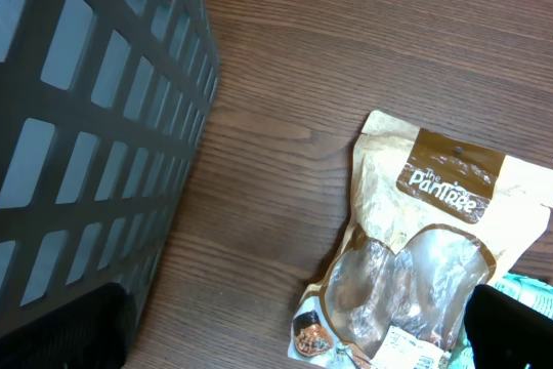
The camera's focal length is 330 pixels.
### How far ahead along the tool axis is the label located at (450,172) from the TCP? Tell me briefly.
About 0.169 m along the axis.

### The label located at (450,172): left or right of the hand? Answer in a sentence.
I'd say right.

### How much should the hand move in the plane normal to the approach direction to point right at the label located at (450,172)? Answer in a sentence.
Move 0.128 m right and 0.034 m down.

